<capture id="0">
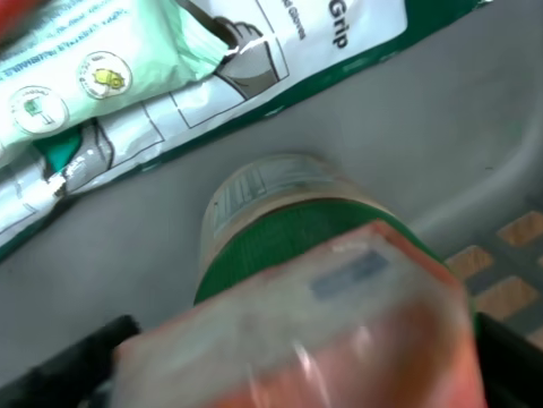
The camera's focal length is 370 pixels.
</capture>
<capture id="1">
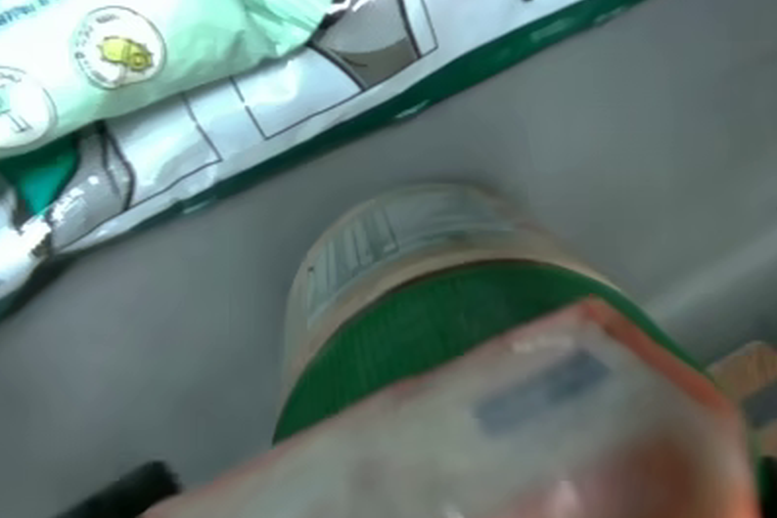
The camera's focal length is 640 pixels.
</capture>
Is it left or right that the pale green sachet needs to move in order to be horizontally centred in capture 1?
Right
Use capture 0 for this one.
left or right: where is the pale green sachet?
Left
